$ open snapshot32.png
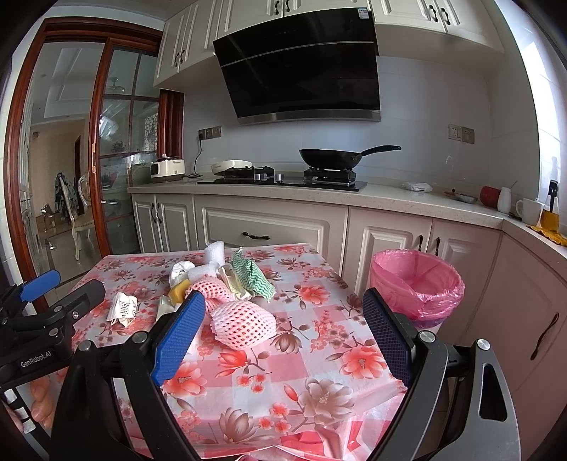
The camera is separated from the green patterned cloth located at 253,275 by forty-three centimetres.
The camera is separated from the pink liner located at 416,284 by fifty-four centimetres.
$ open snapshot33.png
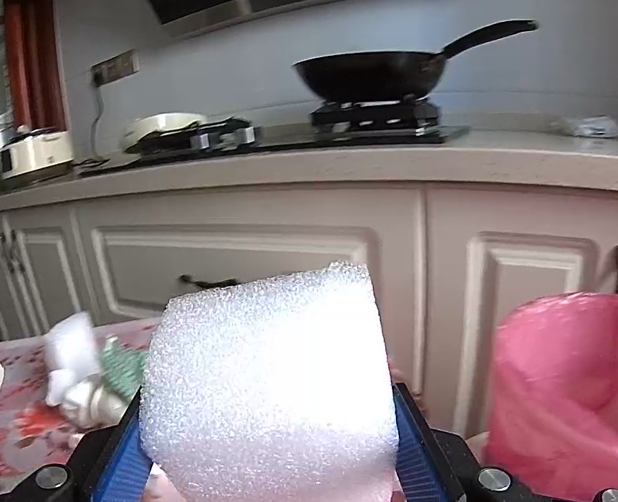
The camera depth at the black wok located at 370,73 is seventy-one centimetres.
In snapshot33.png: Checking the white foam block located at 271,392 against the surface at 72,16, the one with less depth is the white foam block located at 271,392.
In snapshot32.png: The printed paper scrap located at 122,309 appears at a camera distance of thirty-three centimetres.
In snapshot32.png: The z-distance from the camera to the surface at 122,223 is one hundred forty-six centimetres.
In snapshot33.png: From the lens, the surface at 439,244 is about fifty-five centimetres away.
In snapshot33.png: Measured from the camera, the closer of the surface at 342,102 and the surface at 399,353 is the surface at 399,353.
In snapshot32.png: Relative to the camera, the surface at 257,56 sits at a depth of ninety-one centimetres.
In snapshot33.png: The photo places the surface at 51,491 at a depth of six centimetres.
